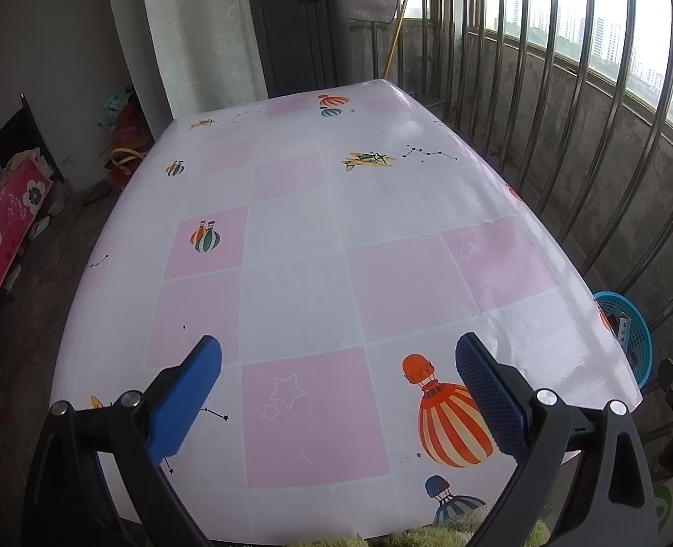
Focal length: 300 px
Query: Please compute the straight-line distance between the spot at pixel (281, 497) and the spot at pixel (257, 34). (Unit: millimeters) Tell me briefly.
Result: Close to 1147 mm.
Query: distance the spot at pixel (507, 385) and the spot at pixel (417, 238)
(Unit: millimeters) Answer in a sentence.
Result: That's roughly 228 mm.
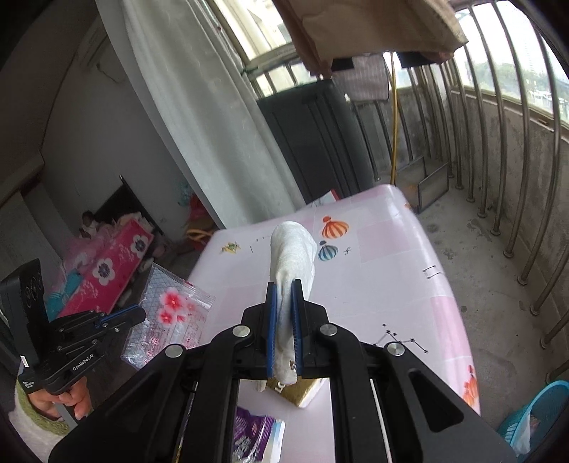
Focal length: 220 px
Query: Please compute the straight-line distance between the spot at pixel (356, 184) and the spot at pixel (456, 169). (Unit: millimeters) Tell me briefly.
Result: Close to 768 mm.
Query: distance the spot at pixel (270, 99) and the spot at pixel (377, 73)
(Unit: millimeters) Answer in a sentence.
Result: That's roughly 671 mm.
